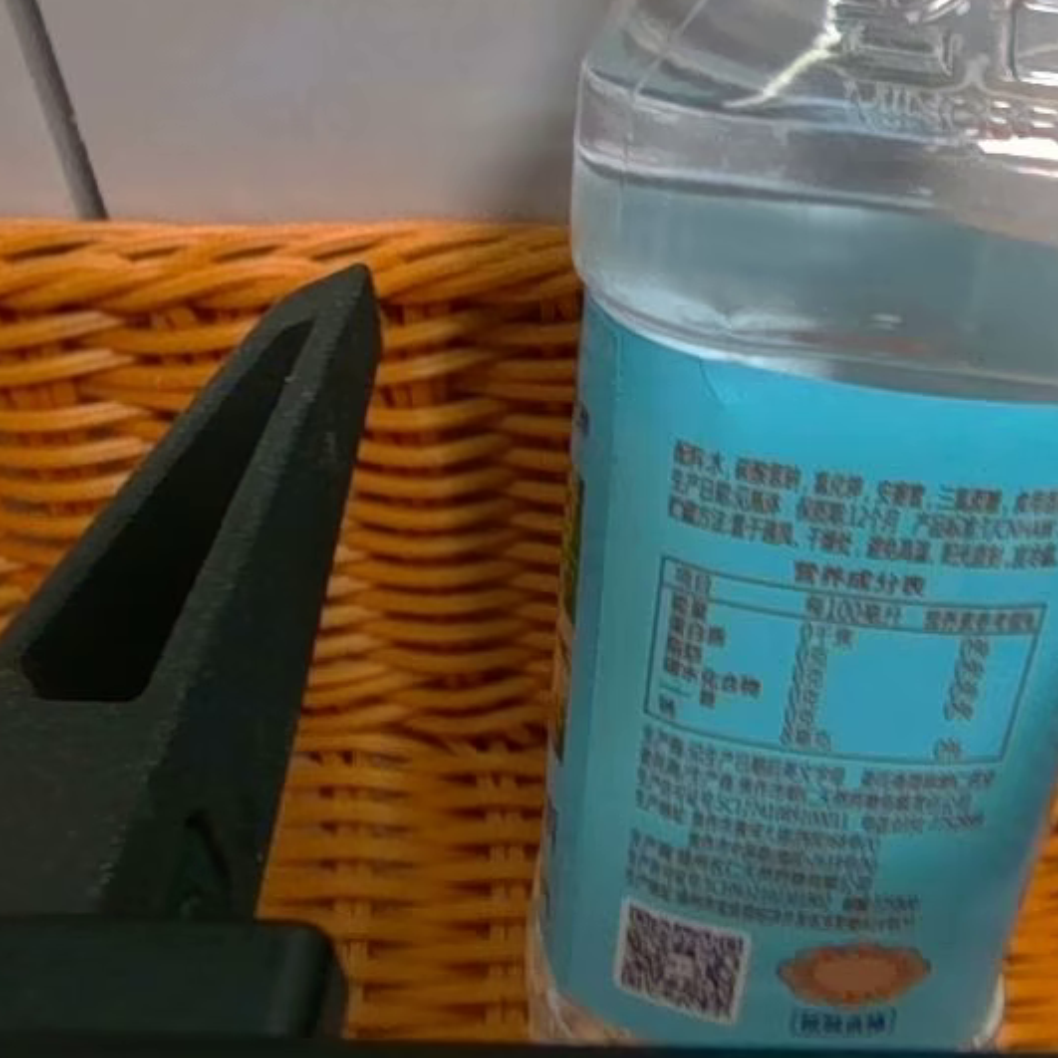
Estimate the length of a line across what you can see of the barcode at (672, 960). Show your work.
Physical span ≈ 1.3 cm
Edge pixels: (617, 944), (741, 981)
Span in pixels = √((741 − 617)² + (981 − 944)²) = 129 px
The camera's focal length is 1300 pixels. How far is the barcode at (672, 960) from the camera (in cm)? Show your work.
Depth = focal length × physical span / span in pixels = 1300 × 1.3 / 129 = 13.1 cm
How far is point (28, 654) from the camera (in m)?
0.08
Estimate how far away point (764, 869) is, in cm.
12.6
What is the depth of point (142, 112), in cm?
15.8
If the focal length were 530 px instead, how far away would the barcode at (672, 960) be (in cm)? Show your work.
Depth = focal length × physical span / span in pixels = 530 × 1.3 / 129 = 5.3 cm
